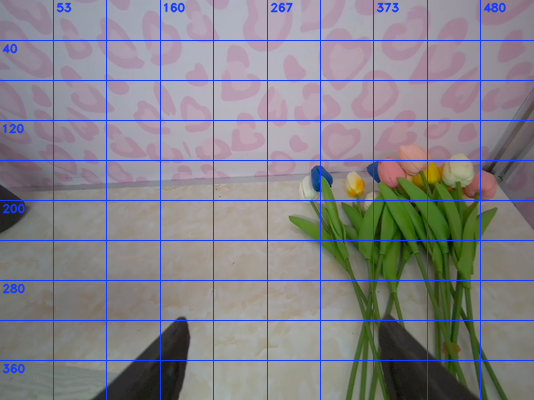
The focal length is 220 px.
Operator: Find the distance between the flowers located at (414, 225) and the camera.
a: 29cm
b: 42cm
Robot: a
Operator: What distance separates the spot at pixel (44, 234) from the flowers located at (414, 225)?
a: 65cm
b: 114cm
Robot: a
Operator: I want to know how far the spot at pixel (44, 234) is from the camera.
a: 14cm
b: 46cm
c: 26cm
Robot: b
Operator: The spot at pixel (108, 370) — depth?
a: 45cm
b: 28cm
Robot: b
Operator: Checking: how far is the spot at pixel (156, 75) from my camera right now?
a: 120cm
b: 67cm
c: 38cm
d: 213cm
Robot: c
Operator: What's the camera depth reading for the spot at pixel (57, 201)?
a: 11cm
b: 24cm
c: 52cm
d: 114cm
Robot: c
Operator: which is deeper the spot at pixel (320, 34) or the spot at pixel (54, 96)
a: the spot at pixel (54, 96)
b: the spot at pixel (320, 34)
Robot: a
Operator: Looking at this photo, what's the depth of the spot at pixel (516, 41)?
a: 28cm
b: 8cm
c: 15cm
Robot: a
